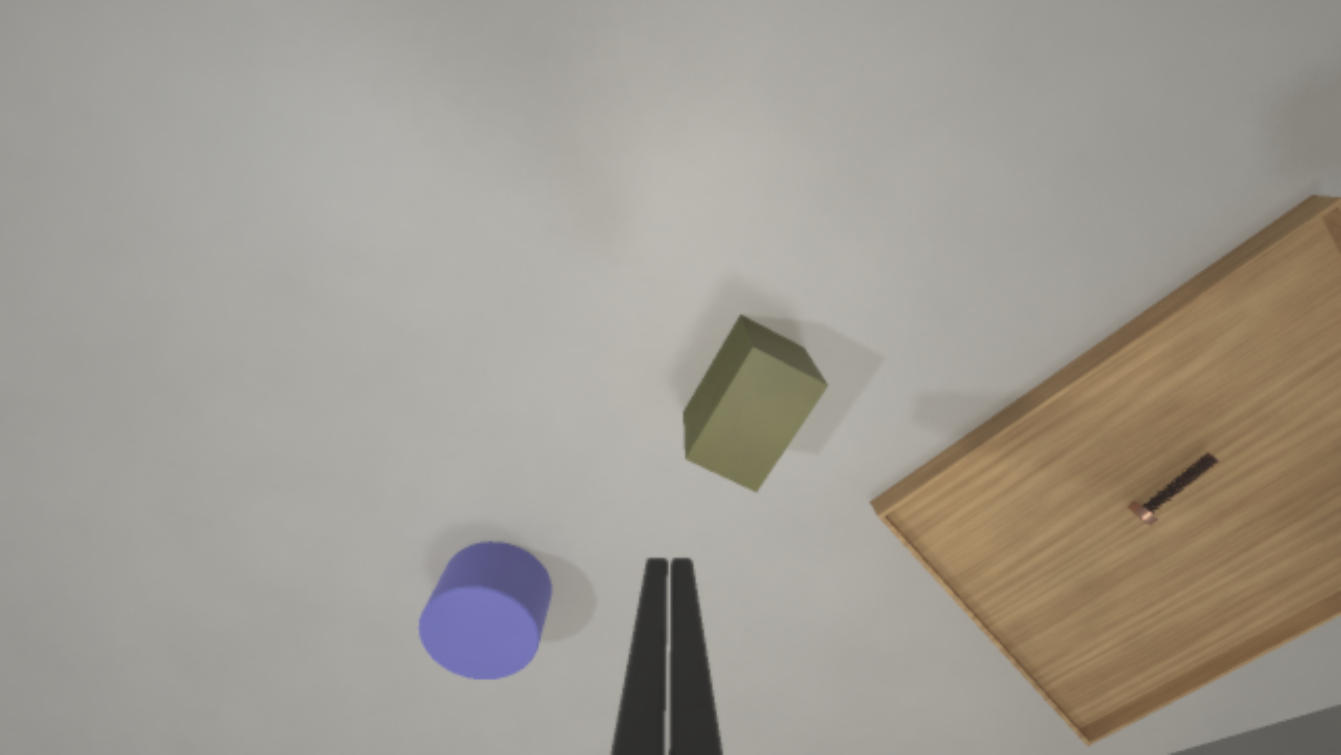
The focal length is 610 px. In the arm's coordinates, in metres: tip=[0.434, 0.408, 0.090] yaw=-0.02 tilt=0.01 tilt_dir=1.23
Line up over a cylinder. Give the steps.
Cylinder: pixel (487, 611)
Going straight down, the gripper lands at: (670, 369)
Gap right in the picture ~ -0.079 m
Gap up in the picture ~ -0.103 m
Picture right, in the arm's axes = (cos(yaw), sin(yaw)) = (cos(-0.02), sin(-0.02)) = (1.000, -0.020)
Picture up, in the arm's axes = (-sin(yaw), cos(yaw)) = (0.020, 1.000)
Move = gap right * picture right + gap up * picture up = -0.079 * (1.000, -0.020) + (-0.103) * (0.020, 1.000) = (-0.081, -0.101) m
Goal = tip + move = (0.434, 0.408) + (-0.081, -0.101) = (0.353, 0.307) m
Length of the move = sqrt((-0.081)**2 + (-0.101)**2) = 0.129 m
Lined up before the move (within 0.02 m)? 0.129 >= 0.02, so no
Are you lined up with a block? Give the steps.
Block: pixel (751, 403)
Going straight down, the gripper lands at: (670, 369)
Gap right in the picture ~ 0.029 m
Gap up in the picture ~ 0.003 m
Picture right, in the arm's axes = (cos(yaw), sin(yaw)) = (cos(-0.02), sin(-0.02)) = (1.000, -0.020)
Picture up, in the arm's axes = (-sin(yaw), cos(yaw)) = (0.020, 1.000)
Move = gap right * picture right + gap up * picture up = 0.029 * (1.000, -0.020) + 0.003 * (0.020, 1.000) = (0.029, 0.002) m
Goal = tip + move = (0.434, 0.408) + (0.029, 0.002) = (0.463, 0.410) m
Length of the move = sqrt(0.029**2 + 0.002**2) = 0.029 m
Lined up (within 0.02 m)? 0.029 >= 0.02, so no
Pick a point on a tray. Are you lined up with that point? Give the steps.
Tray: pixel (1117, 443)
Going straight down, the gripper lands at: (670, 369)
Gap right in the picture ~ 0.199 m
Gap up in the picture ~ -0.031 m
Picture right, in the arm's axes = (cos(yaw), sin(yaw)) = (cos(-0.02), sin(-0.02)) = (1.000, -0.020)
Picture up, in the arm's axes = (-sin(yaw), cos(yaw)) = (0.020, 1.000)
Move = gap right * picture right + gap up * picture up = 0.199 * (1.000, -0.020) + (-0.031) * (0.020, 1.000) = (0.198, -0.035) m
Goal = tip + move = (0.434, 0.408) + (0.198, -0.035) = (0.632, 0.373) m
Length of the move = sqrt(0.198**2 + (-0.035)**2) = 0.201 m
Lined up (within 0.02 m)? 0.201 >= 0.02, so no
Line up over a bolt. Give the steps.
Bolt: pixel (1172, 489)
Going straight down, the gripper lands at: (670, 369)
Gap right in the picture ~ 0.223 m
Gap up in the picture ~ -0.051 m
Picture right, in the arm's axes = (cos(yaw), sin(yaw)) = (cos(-0.02), sin(-0.02)) = (1.000, -0.020)
Picture up, in the arm's axes = (-sin(yaw), cos(yaw)) = (0.020, 1.000)
Move = gap right * picture right + gap up * picture up = 0.223 * (1.000, -0.020) + (-0.051) * (0.020, 1.000) = (0.222, -0.055) m
Goal = tip + move = (0.434, 0.408) + (0.222, -0.055) = (0.656, 0.353) m
Length of the move = sqrt(0.222**2 + (-0.055)**2) = 0.229 m
Lined up before the move (within 0.02 m)? 0.229 >= 0.02, so no
